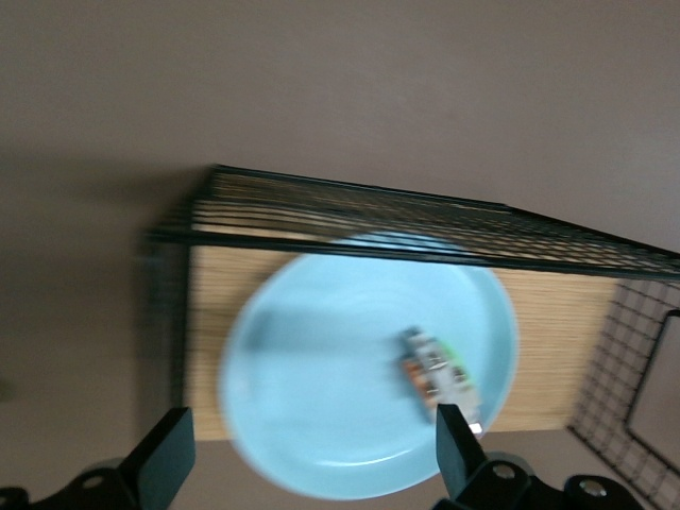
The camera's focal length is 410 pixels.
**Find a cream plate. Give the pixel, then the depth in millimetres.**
I can't find the cream plate in this picture.

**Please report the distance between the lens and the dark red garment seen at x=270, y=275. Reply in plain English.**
I can't find the dark red garment in this picture.

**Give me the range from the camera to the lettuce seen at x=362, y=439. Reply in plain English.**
I don't see the lettuce anywhere in the frame.

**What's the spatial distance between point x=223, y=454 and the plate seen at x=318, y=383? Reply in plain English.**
The straight-line distance between point x=223, y=454 and the plate seen at x=318, y=383 is 260 millimeters.

